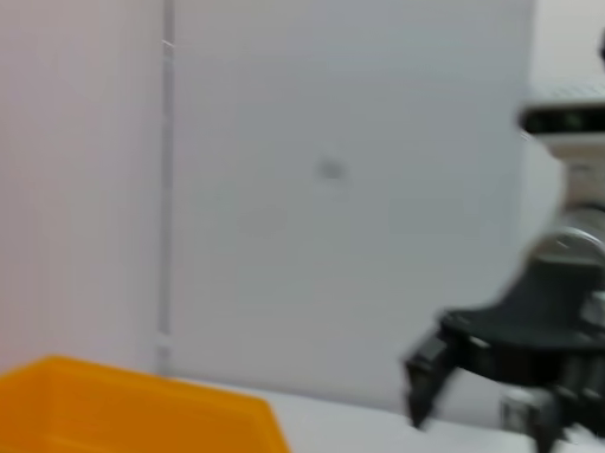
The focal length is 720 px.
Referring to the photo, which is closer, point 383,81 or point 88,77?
point 88,77

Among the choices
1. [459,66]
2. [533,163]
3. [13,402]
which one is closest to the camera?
[13,402]

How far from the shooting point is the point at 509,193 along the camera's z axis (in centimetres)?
77.6

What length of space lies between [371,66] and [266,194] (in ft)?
0.608

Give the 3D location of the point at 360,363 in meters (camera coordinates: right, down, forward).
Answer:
(0.067, 0.160, 0.835)

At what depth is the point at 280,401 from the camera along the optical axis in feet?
2.689

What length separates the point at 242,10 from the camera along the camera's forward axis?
821 mm

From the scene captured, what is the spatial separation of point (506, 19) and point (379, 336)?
1.214 ft

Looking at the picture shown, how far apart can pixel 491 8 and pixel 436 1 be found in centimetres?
5.8

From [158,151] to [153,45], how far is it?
11.8 centimetres

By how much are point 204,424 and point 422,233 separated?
383 millimetres

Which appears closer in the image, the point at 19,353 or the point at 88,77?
the point at 19,353

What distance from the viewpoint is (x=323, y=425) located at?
2.497 feet

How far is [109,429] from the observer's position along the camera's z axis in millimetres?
532

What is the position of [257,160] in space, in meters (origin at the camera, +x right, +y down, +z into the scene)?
(-0.052, -0.077, 0.834)

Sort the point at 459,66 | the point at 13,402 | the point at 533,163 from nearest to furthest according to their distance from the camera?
the point at 13,402 → the point at 459,66 → the point at 533,163

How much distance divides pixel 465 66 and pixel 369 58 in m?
0.103

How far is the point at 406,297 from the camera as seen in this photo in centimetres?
81.3

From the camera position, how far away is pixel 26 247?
0.604 m

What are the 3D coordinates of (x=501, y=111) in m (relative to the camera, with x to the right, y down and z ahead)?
(0.211, -0.122, 0.770)

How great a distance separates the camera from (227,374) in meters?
0.872

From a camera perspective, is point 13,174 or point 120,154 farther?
point 120,154

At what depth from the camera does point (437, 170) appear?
2.591 ft
